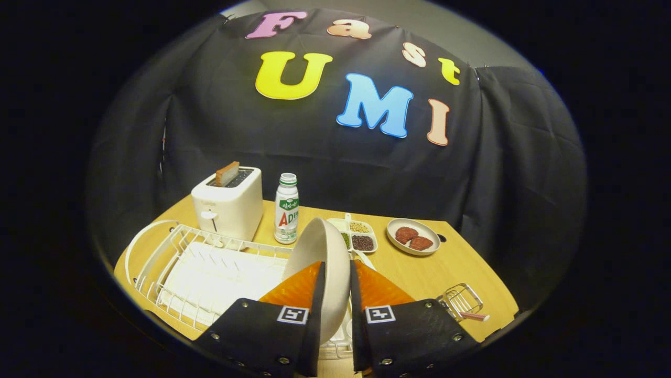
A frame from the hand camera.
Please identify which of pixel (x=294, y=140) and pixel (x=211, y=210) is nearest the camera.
Pixel (x=211, y=210).

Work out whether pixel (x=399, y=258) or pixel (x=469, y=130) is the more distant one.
Pixel (x=469, y=130).

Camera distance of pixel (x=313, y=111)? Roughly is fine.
Roughly 0.65 metres.

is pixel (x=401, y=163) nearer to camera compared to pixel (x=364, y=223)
Nope.

